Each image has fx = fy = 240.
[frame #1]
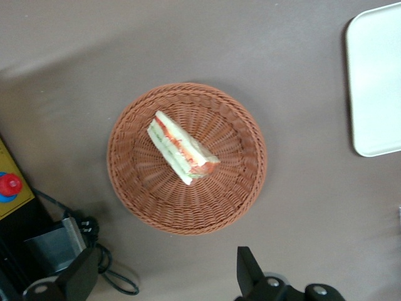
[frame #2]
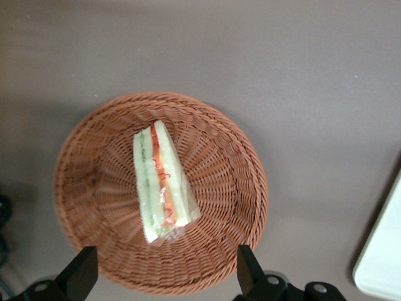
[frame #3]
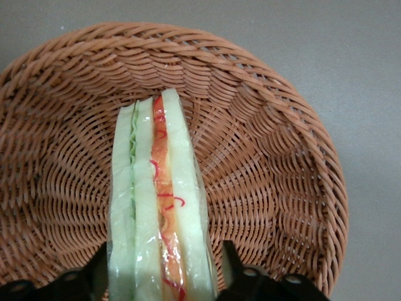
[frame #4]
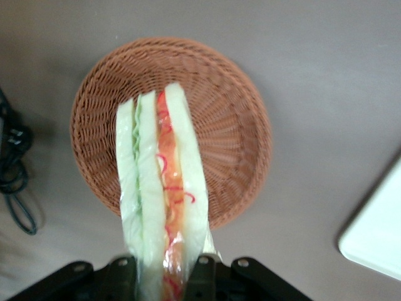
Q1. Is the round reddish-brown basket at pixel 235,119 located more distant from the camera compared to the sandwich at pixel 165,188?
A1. yep

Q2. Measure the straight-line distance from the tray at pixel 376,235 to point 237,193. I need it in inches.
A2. 10.0 inches

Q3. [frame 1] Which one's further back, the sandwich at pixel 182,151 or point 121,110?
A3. point 121,110

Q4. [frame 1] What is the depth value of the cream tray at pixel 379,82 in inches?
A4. 17.6 inches

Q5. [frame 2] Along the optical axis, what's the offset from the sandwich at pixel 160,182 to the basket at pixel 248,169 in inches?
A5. 1.7 inches

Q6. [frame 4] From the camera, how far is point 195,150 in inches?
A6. 5.9 inches

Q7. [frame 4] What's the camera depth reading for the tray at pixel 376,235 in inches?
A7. 16.0 inches

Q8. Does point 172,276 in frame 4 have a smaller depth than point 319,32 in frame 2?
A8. yep

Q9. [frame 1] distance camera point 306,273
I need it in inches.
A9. 22.5 inches

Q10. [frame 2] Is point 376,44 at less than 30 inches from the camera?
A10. yep

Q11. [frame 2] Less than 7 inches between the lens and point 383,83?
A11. nope

